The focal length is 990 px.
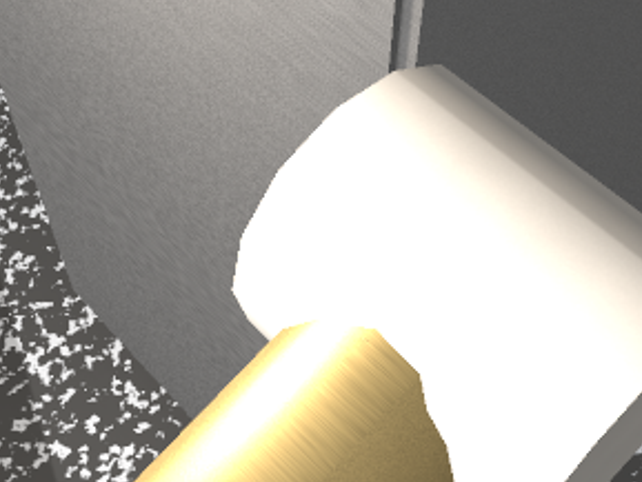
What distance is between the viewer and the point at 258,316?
0.834 feet

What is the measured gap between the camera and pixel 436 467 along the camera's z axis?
217mm

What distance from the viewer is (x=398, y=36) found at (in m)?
0.334

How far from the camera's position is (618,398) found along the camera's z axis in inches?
7.75

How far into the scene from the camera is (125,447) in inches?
34.48
